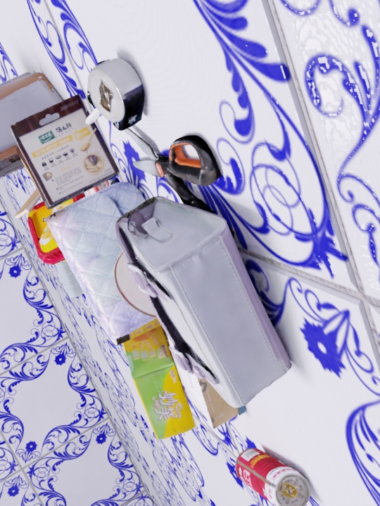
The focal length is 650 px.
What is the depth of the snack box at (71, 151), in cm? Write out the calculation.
Edge pixels: (41, 110), (82, 192)
Real size parallel to the image plane ≈ 13.2 cm
Apparent size = √((82 − 41)² + (192 − 110)²) = 92 px
Distance from the camera = focal length × real size ÷ apparent size = 650 × 13.2 ÷ 92 = 93.3 cm
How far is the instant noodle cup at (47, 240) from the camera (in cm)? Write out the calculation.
Edge pixels: (75, 196), (54, 264)
Real size parallel to the image plane ≈ 12.4 cm
Apparent size = √((75 − 54)² + (264 − 196)²) = 71 px
Distance from the camera = focal length × real size ÷ apparent size = 650 × 12.4 ÷ 71 = 113.5 cm
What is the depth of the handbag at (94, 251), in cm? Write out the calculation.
Edge pixels: (88, 196), (153, 320)
Real size parallel to the image plane ≈ 19.1 cm
Apparent size = √((153 − 88)² + (320 − 196)²) = 140 px
Distance from the camera = focal length × real size ÷ apparent size = 650 × 19.1 ÷ 140 = 88.7 cm
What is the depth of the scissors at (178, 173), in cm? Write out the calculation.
Edge pixels: (134, 165), (218, 165)
Real size parallel to the image plane ≈ 9.3 cm
Apparent size = 218 − 134 = 84 px
Distance from the camera = focal length × real size ÷ apparent size = 650 × 9.3 ÷ 84 = 72.0 cm
